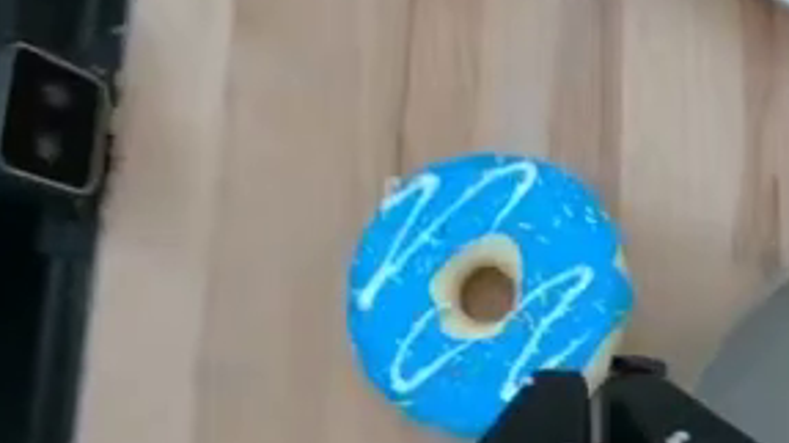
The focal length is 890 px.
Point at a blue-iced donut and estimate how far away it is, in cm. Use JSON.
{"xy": [490, 210], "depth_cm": 24.9}
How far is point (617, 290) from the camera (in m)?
0.240
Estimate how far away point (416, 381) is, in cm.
24.4
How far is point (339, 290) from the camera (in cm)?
28.7
